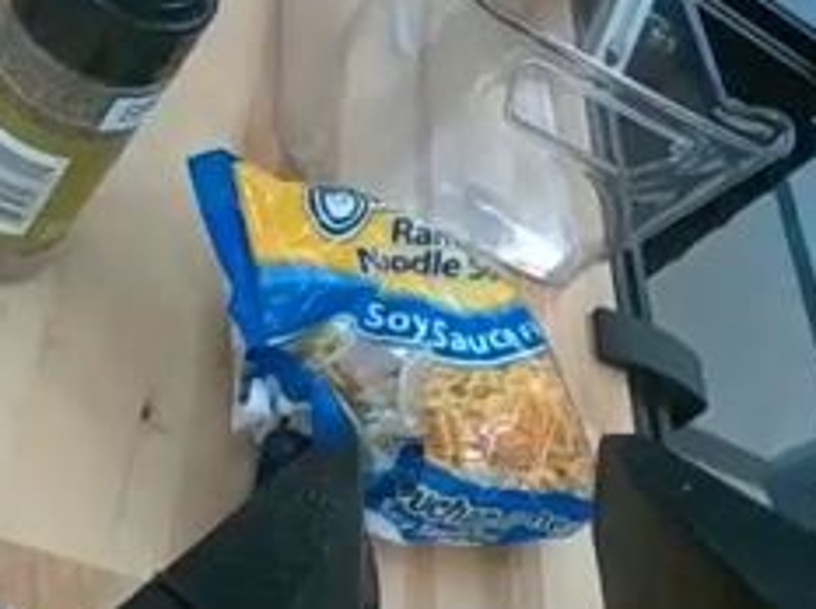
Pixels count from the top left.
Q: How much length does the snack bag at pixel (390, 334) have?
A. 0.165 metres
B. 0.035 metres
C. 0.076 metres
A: A
